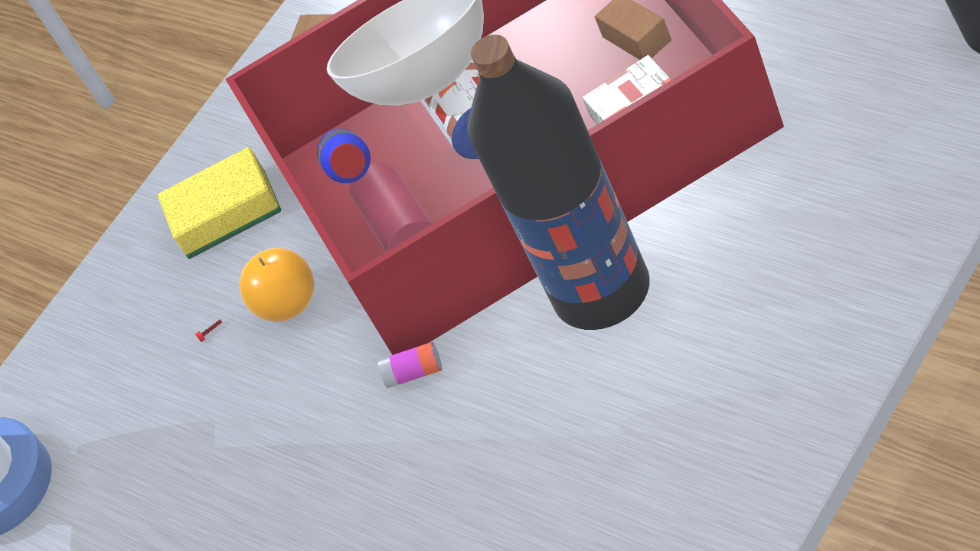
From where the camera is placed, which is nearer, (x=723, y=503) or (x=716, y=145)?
(x=723, y=503)

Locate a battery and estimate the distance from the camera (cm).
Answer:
(409,365), 187.3 cm

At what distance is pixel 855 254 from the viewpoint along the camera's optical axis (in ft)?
5.99

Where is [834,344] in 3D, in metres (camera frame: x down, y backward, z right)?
(0.056, -1.777, 0.280)

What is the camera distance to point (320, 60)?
2044 millimetres

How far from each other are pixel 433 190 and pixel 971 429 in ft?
3.48

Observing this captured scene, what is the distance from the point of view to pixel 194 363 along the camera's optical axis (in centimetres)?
198.4

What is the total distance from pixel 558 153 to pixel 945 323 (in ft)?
4.38

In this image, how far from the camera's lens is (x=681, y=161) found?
6.243 feet

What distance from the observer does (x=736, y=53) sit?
184.6 centimetres

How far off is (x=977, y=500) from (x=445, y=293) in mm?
1100

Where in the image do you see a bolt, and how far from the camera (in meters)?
[207, 330], 1.993 meters

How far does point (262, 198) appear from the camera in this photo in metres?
2.04

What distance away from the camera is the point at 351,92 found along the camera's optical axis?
194.5cm

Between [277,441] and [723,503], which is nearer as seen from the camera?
[723,503]

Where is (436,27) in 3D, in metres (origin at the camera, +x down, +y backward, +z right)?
(-0.230, -2.026, -0.050)

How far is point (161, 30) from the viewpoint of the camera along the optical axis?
3761 mm

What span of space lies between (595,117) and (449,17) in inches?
6.54
